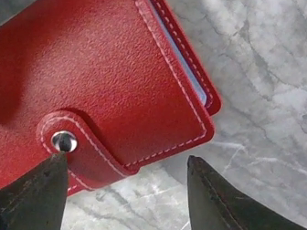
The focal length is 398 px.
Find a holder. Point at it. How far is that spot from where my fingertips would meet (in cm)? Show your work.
Where the fingertips would meet: pixel (125, 163), depth ≈ 14.9 cm
Holder: pixel (84, 70), depth ≈ 14.2 cm
Forward = object depth - fingertip depth = 14.2 - 14.9 = -0.7 cm
Right of the fingertips ≈ -1.4 cm
Down from the fingertips ≈ -3.4 cm
Straight-line distance = √(forward² + right² + down²) = √((-0.7)² + (-1.4)² + (-3.4)²) = 3.7 cm
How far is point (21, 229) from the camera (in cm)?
9.1
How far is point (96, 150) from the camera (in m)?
0.150
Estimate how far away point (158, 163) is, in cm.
18.0
